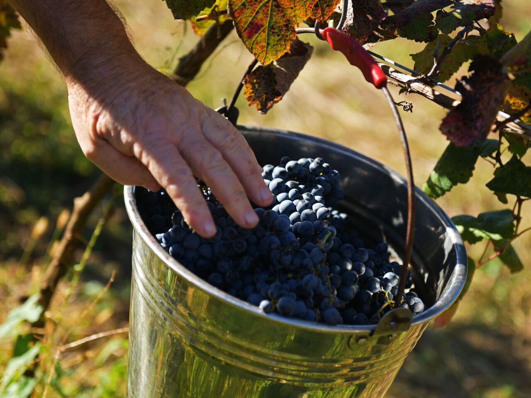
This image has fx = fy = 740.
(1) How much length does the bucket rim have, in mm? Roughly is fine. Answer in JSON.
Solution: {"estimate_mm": 279}
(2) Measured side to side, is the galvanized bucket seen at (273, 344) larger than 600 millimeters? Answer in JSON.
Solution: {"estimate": false}
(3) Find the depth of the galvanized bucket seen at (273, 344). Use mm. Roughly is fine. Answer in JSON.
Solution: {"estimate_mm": 597}
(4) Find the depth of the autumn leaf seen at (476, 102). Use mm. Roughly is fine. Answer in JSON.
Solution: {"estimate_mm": 591}
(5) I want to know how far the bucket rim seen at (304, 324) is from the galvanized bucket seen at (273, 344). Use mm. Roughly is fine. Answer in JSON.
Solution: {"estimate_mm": 43}
